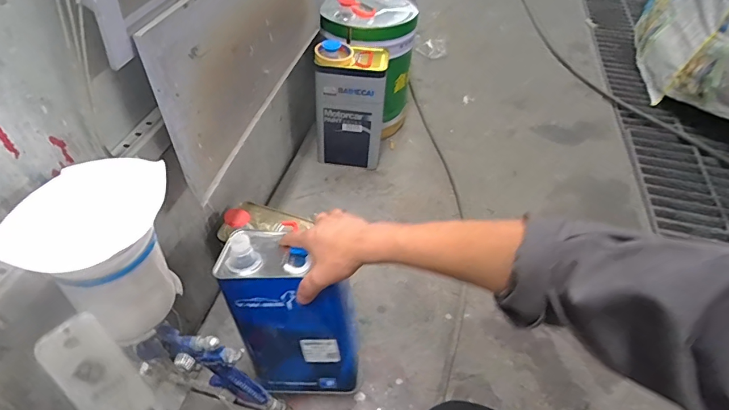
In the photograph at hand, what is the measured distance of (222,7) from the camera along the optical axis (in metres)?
0.613

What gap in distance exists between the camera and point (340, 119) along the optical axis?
3.679 feet

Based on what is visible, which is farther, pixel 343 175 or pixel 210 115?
pixel 343 175

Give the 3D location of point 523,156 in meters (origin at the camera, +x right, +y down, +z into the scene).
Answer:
(0.454, -0.138, 1.287)

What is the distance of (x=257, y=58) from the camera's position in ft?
2.523

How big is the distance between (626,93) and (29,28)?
1.745 meters

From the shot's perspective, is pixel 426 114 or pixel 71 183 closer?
pixel 71 183

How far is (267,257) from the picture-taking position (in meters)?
0.613

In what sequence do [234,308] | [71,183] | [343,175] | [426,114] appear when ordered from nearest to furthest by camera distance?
[71,183] < [234,308] < [343,175] < [426,114]

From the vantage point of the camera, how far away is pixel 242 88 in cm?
72.4

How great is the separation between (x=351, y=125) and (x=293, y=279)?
2.083 feet

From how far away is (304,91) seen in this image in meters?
1.173

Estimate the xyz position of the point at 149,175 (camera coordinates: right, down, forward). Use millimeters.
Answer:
(-182, -25, 362)

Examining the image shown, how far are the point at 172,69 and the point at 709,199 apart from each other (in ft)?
4.478

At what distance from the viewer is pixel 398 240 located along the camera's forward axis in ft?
1.608

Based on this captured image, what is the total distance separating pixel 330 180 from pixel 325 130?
13.6 cm

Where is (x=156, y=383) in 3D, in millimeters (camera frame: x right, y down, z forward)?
(-284, 243, 586)

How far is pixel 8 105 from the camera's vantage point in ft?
1.248

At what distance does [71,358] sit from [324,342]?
17.45 inches

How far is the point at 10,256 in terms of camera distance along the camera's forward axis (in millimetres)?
311

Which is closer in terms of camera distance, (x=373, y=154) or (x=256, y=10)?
(x=256, y=10)

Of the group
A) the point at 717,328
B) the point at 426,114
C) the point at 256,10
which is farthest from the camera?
the point at 426,114

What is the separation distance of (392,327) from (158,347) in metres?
0.507
